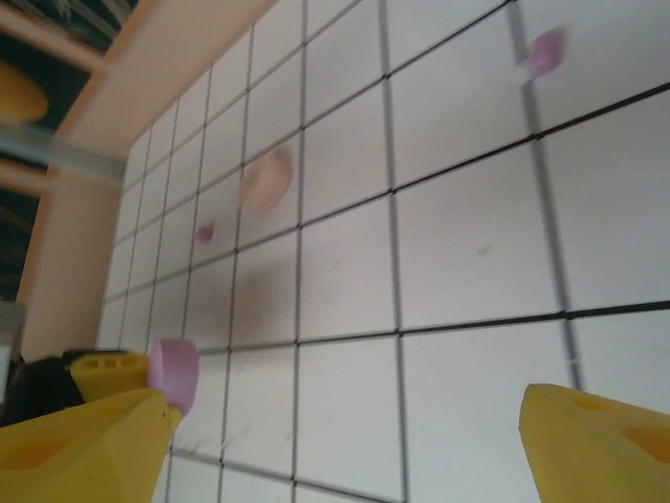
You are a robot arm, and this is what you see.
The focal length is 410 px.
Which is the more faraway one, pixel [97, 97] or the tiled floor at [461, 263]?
pixel [97, 97]

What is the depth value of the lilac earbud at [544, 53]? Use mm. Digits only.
225

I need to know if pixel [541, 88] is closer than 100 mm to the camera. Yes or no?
no

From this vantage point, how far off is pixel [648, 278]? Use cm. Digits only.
18.0

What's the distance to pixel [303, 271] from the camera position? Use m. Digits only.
0.347

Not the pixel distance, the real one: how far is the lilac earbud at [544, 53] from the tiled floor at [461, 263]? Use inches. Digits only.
4.9

